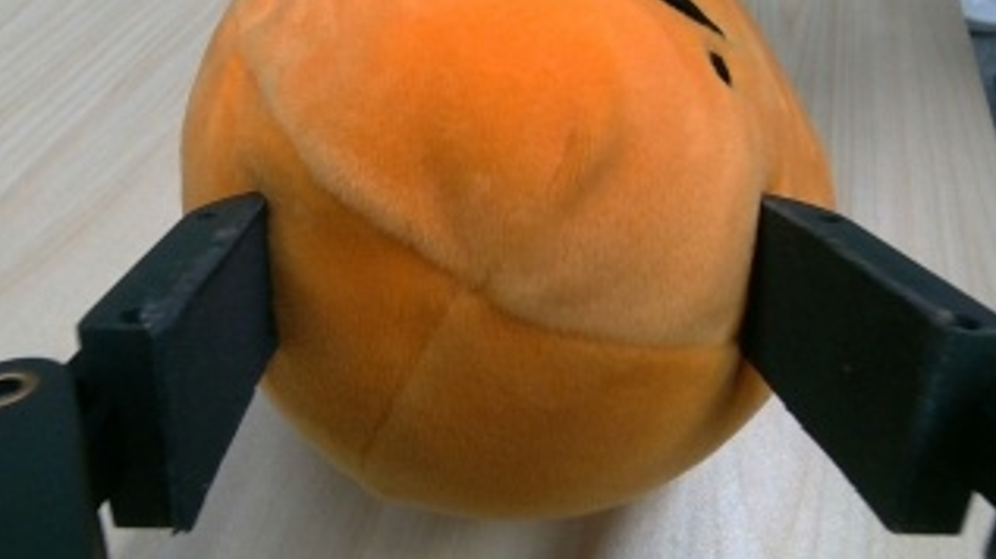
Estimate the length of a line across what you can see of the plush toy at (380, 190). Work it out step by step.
Real size ≈ 7.9 cm
Edge pixels: (183, 145), (746, 275)
Size in the image = sqrt((746 - 183)^2 + (275 - 145)^2) = 578 px
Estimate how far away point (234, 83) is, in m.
0.090
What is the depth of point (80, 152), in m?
0.215
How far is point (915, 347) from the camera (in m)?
0.066
